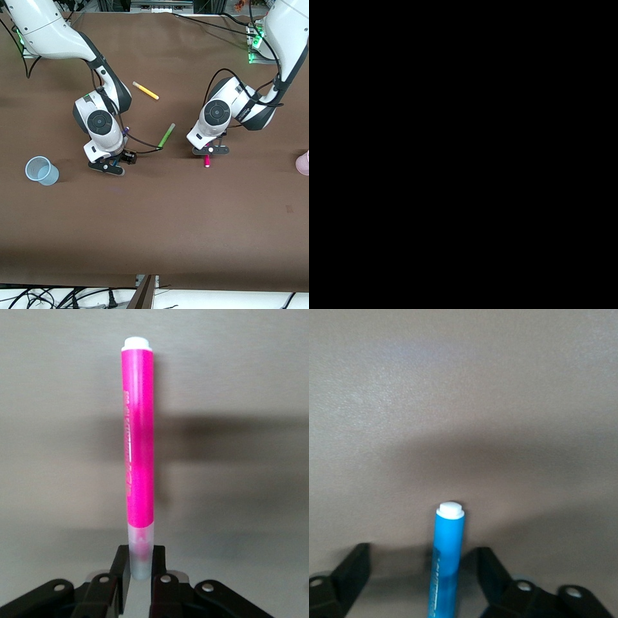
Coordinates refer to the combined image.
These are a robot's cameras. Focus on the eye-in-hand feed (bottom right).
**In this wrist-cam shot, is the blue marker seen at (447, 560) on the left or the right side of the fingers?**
Right.

